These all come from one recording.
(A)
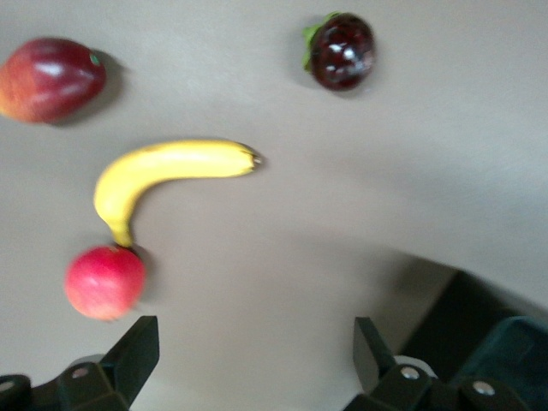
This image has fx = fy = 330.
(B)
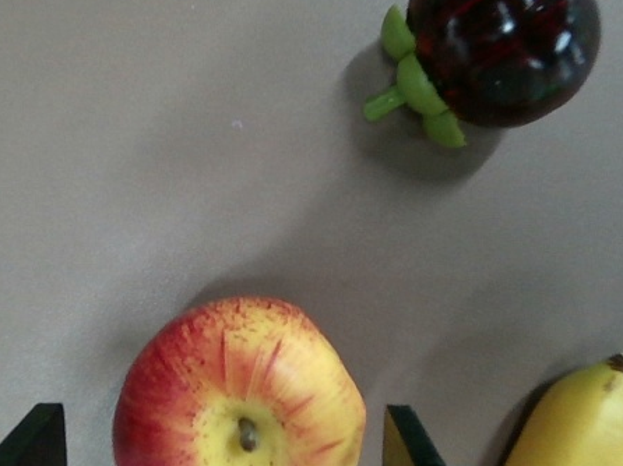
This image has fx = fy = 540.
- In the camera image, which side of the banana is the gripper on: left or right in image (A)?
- right
